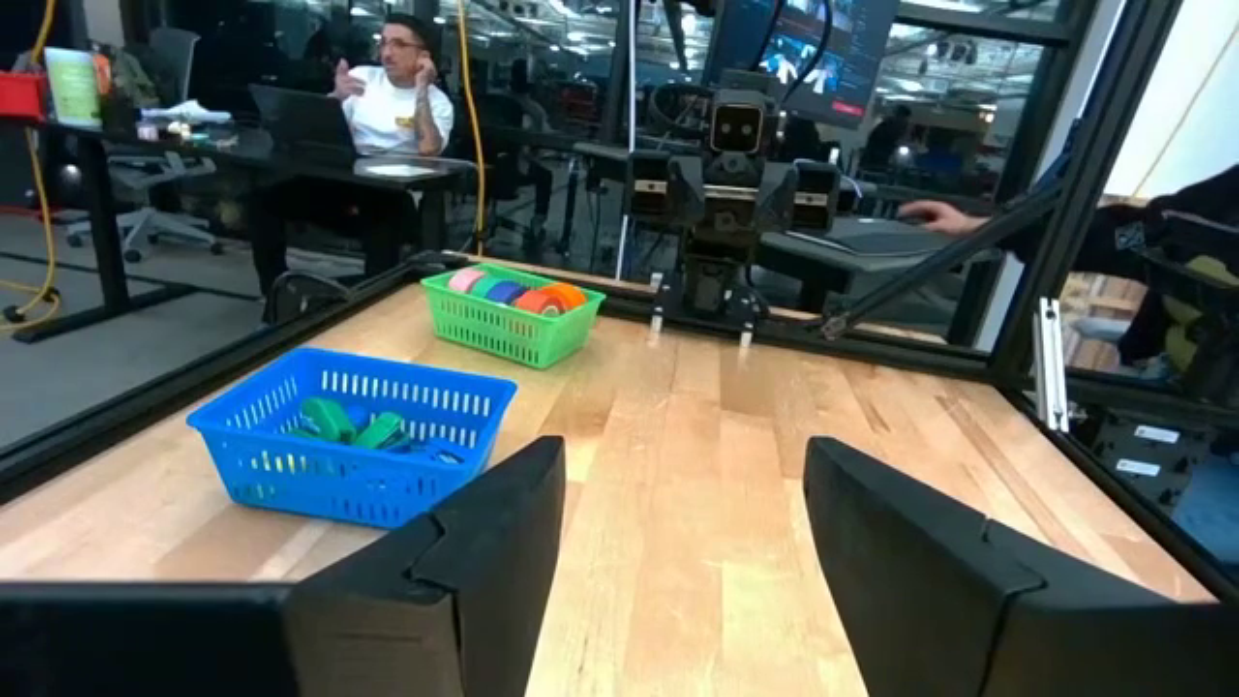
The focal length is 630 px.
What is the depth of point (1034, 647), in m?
0.054
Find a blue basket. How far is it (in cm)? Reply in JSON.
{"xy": [285, 473], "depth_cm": 33.4}
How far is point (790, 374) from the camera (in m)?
0.670
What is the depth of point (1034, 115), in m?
3.211
